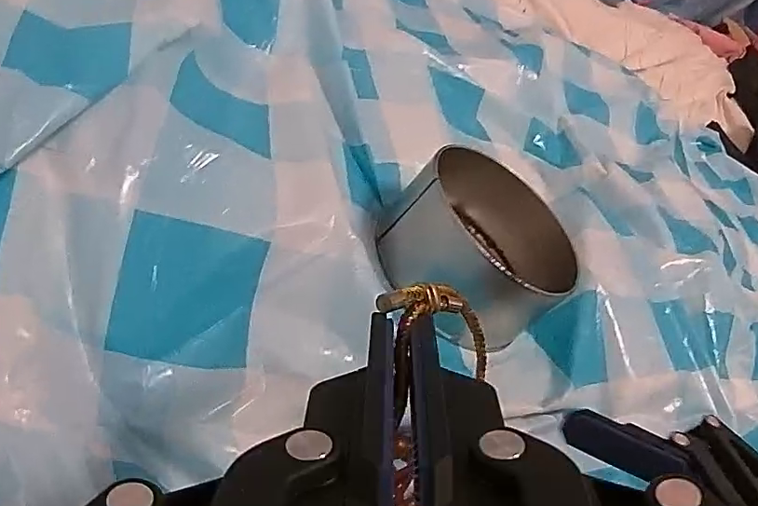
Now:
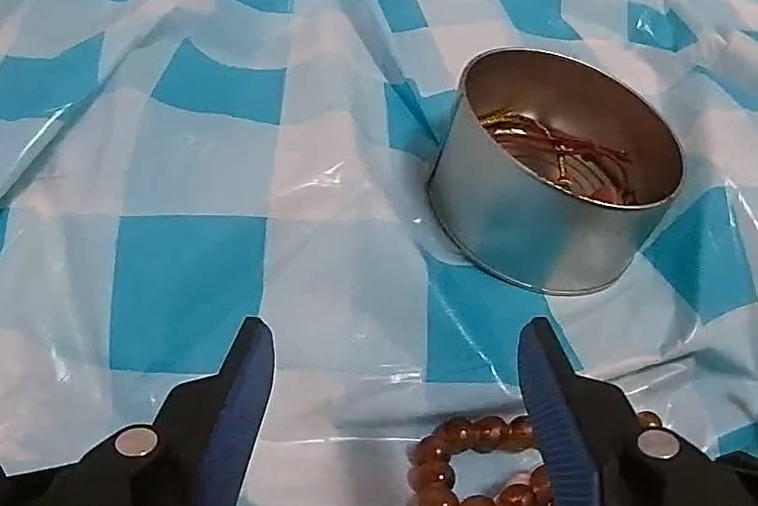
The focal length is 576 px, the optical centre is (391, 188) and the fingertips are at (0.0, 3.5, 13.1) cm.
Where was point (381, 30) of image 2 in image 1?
[349, 93]
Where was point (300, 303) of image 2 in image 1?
[285, 319]
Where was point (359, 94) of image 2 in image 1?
[331, 148]
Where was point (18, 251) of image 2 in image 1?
[24, 216]
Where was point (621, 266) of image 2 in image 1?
[513, 336]
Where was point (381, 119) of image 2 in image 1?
[344, 174]
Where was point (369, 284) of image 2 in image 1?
[341, 314]
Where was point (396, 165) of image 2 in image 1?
[358, 218]
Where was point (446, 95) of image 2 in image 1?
[392, 166]
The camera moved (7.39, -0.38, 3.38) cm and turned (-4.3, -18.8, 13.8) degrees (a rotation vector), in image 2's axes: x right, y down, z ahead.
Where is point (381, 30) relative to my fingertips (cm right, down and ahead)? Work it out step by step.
Match in image 1: (349, 93)
Lens distortion: small
Without the rotation = (349, 93) rotated by (4.3, 18.8, -13.8) degrees = (512, 35)
Shift in x = 512 − 381 = 131 px
Pixels from centre = 512 − 391 = 121 px
Depth = (focal length × move right − pixels from centre × move ahead) / shift = (576 × 7.39 − 121 × 3.38) / 131 = (4256.64 − 408.98) / 131 = 3847.66 / 131 = 29.4 cm
Right of the camera ≈ -0.5 cm
Down from the camera ≈ -8.3 cm
Offset = (right, down, depth) − fingertips = (-0.5, -8.3, 29.4) − (0.0, 3.5, 13.1) = (-0.5, -11.8, 16.3) cm
If I closed now, would that point be between the fingertips? no
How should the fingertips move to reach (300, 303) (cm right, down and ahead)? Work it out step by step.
Match in image 1: (285, 319)
Lens distortion: small
Without the rotation = (285, 319) rotated by (4.3, 18.8, -13.8) degrees = (503, 273)
Shift in x = 503 − 300 = 203 px
Pixels from centre = 503 − 391 = 112 px
Depth = (focal length × move right − pixels from centre × move ahead) / shift = (576 × 7.39 − 112 × 3.38) / 203 = (4256.64 − 378.56) / 203 = 3878.08 / 203 = 19.1 cm
Right of the camera = (x − centre x) × depth / focal length = (300 − 391) × 19.1 / 576 = -3.0 cm
Down from the camera = (y − centre y) × depth / focal length = (303 − 188) × 19.1 / 576 = 3.8 cm
Offset = (right, down, depth) − fingertips = (-3.0, 3.8, 19.1) − (0.0, 3.5, 13.1) = (-3.0, 0.3, 6.0) cm
If I closed now, would that point be between the fingertips? no
